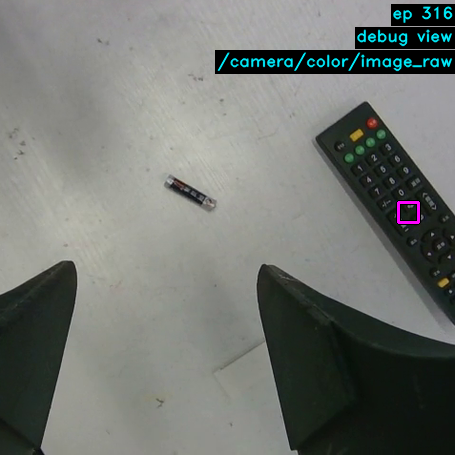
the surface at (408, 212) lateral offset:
17.7cm to the right
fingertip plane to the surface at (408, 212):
10.3cm
